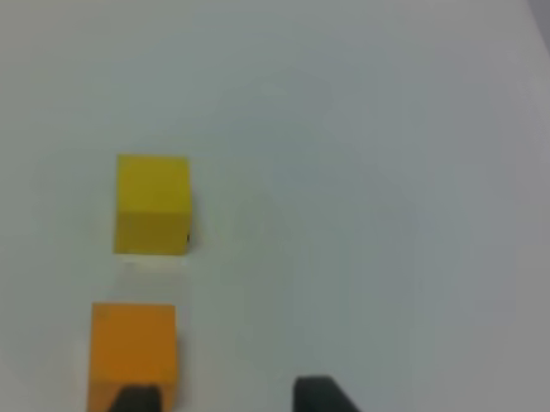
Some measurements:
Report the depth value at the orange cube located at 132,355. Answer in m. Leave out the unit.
0.352
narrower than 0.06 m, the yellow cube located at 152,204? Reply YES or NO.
YES
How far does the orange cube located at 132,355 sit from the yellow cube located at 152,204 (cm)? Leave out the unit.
8.8
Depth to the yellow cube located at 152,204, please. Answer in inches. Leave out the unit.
15.9
